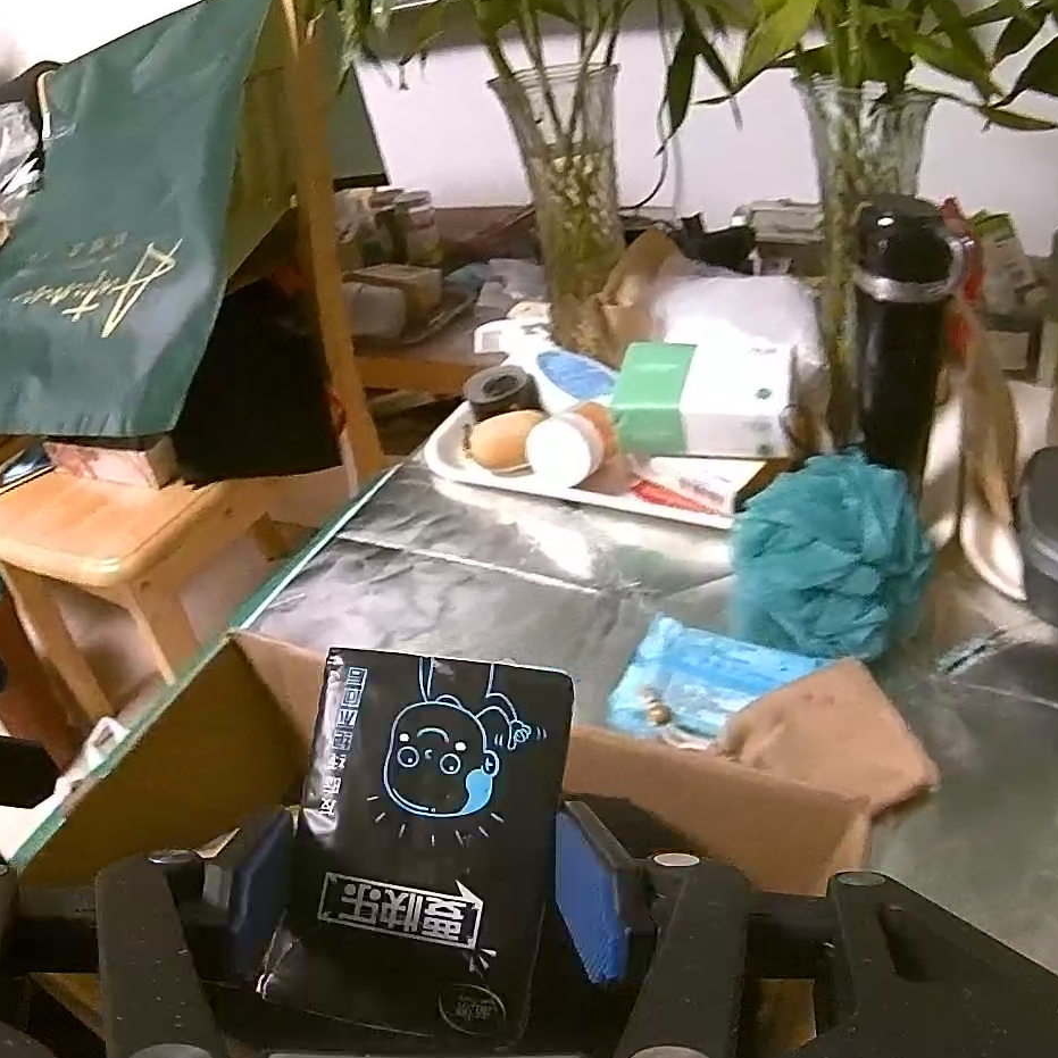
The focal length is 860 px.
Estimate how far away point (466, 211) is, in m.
1.26
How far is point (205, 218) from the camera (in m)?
0.76
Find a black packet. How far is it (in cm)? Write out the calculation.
Pixel: (432, 791)
Edge pixels: (388, 1029), (457, 660)
Size in pixels = √((457 − 388)² + (1029 − 660)²) = 375 px
Physical size ≈ 5.9 cm
Depth = focal length × physical size ÷ size in pixels = 860 × 5.9 ÷ 375 = 13.5 cm
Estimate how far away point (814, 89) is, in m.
0.47
